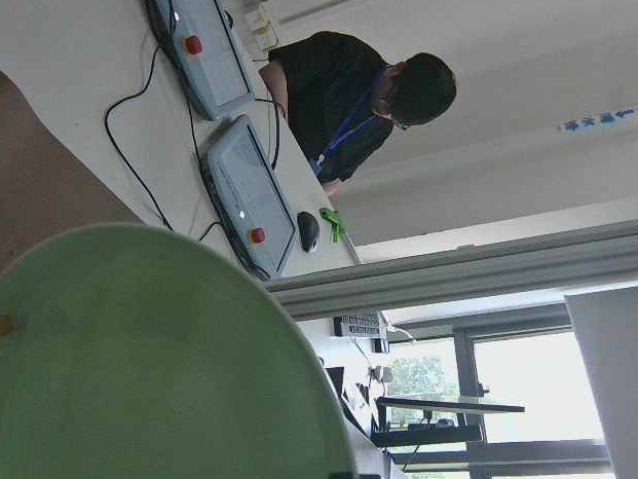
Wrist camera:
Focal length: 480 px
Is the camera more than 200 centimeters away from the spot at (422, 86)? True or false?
false
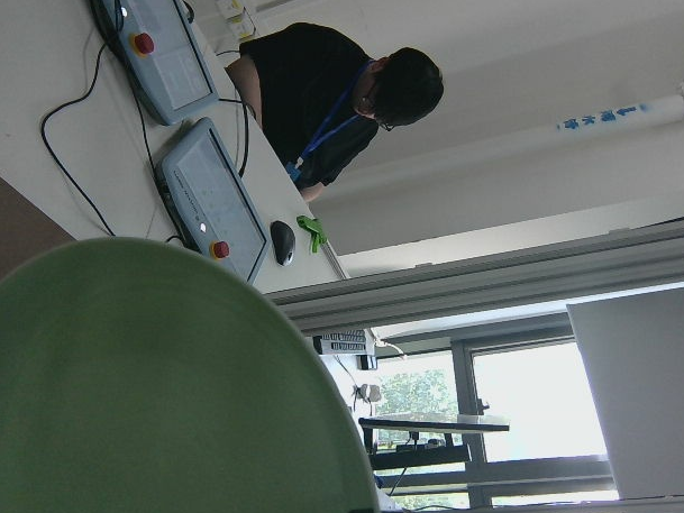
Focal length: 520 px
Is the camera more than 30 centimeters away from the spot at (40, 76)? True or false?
true
